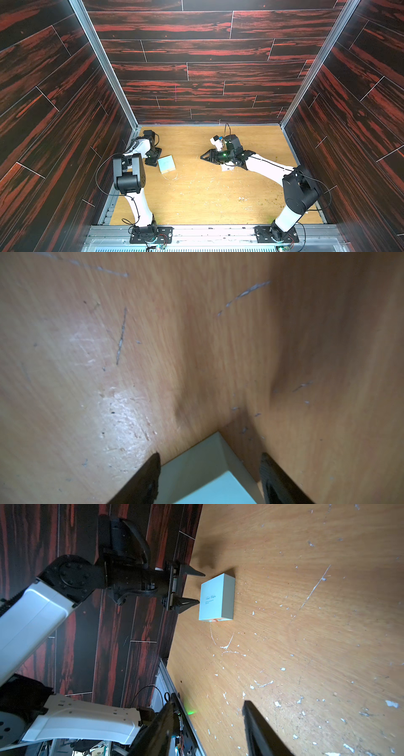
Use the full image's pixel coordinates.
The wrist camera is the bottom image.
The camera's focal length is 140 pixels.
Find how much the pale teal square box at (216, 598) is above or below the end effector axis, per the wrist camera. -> 3 mm up
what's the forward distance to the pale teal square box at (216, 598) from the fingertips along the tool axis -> 255 mm
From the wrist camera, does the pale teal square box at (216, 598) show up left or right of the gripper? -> right
